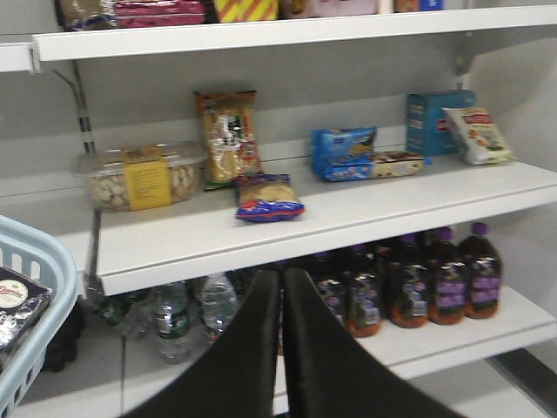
Prompt: Give the along-axis distance from the fingertip plane to the basket.
a: 45.7 centimeters b: 94.8 centimeters c: 22.1 centimeters d: 10.6 centimeters
Response: c: 22.1 centimeters

Prompt: Would lining up on the basket mean heading right?
a: No b: Yes
Response: a: No

